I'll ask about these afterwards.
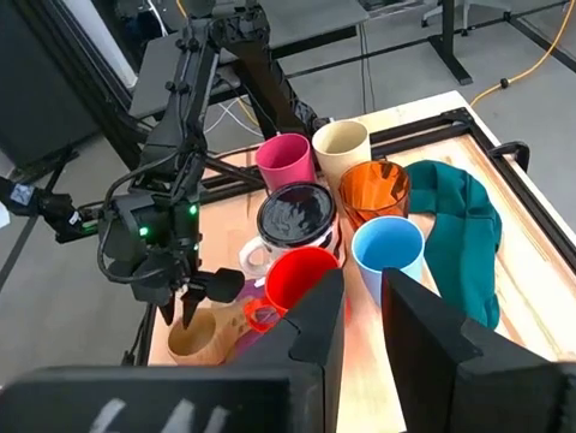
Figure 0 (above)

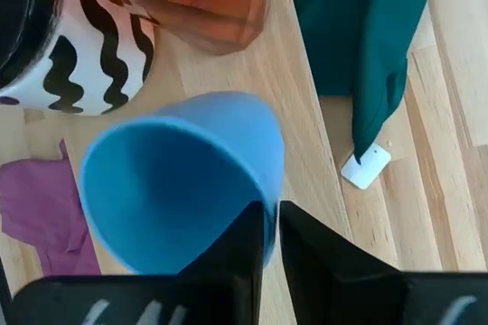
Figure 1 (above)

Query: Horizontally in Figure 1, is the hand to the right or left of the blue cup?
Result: right
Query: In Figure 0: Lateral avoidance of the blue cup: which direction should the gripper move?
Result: left
